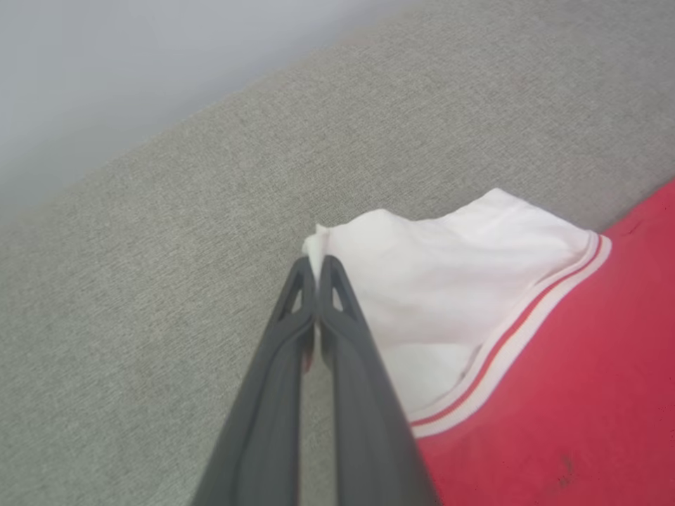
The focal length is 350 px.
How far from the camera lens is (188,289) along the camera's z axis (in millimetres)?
199

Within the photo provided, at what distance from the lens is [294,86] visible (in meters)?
0.26

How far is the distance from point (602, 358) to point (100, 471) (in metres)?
0.26

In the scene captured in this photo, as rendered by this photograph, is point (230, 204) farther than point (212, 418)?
Yes

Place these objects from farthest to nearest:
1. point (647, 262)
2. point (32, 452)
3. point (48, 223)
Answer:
point (48, 223) > point (647, 262) > point (32, 452)

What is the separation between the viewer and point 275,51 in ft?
1.25

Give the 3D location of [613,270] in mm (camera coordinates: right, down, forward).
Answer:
(154, 10, 191)

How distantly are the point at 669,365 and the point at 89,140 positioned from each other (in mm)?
497

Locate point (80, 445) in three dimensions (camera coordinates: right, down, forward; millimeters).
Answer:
(-132, 100, 172)

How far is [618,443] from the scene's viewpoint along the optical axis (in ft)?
0.54

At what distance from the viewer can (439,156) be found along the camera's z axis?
0.22m

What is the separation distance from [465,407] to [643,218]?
15.8 cm

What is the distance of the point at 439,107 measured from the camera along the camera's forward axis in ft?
0.78

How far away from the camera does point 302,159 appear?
0.23 m

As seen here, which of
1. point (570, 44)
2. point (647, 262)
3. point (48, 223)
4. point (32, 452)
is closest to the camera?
point (32, 452)

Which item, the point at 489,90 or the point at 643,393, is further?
the point at 489,90

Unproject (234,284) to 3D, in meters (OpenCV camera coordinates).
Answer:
(-0.059, 0.018, 0.198)

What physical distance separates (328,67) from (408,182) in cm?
12.1

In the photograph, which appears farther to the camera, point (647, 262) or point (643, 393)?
point (647, 262)

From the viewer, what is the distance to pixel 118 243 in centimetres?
21.3

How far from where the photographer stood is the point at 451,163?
21.9cm

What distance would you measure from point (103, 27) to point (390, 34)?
240mm

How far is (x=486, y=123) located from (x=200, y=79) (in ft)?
0.98
